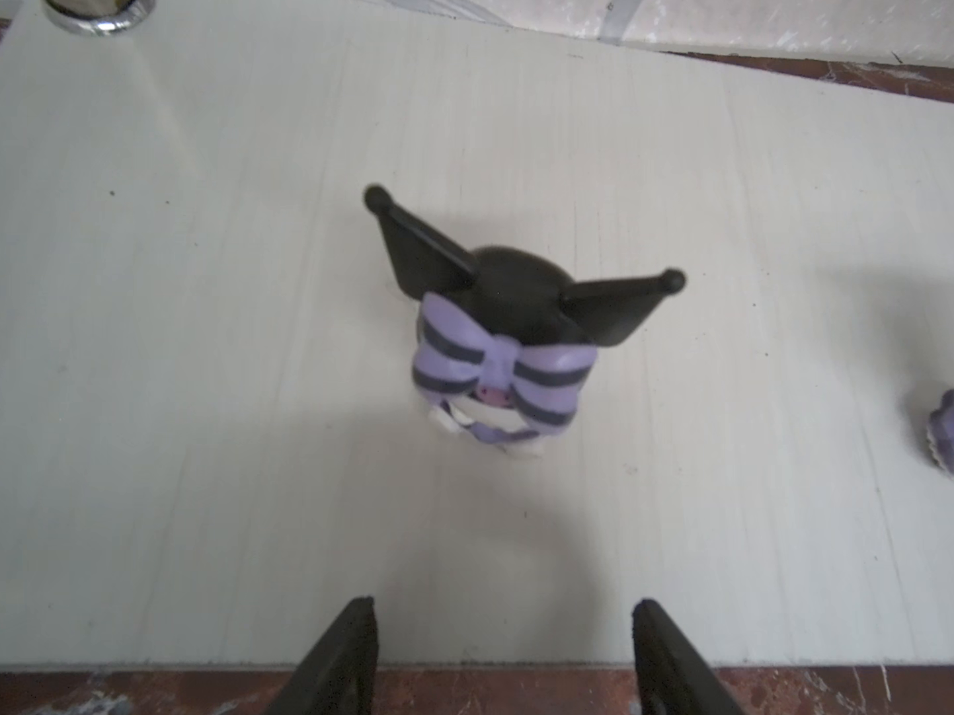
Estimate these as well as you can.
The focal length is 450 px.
Seen from the hand camera, aiming at the striped bow at (498,367) calls for a shift up.
The striped bow at (498,367) has a depth from the camera of 2.9 in.
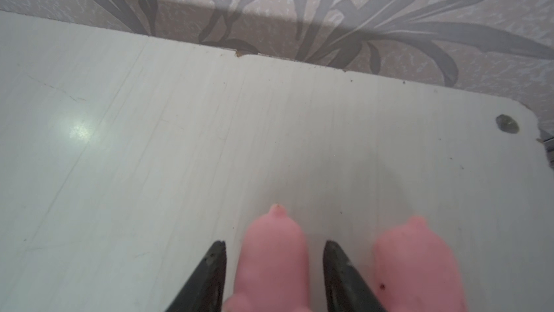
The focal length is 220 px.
The pink pig at (273,260) has a depth from the camera of 3.3 in.
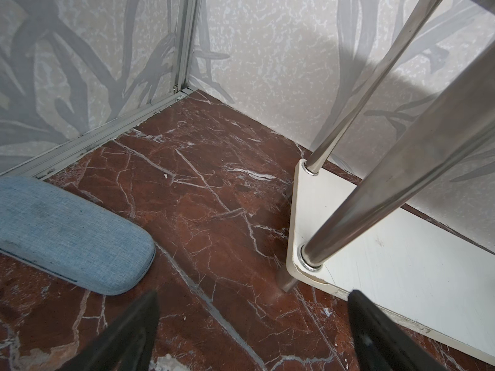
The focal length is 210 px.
The grey-blue woven-fabric case at (56,231) has a depth from the camera of 7.1 in.
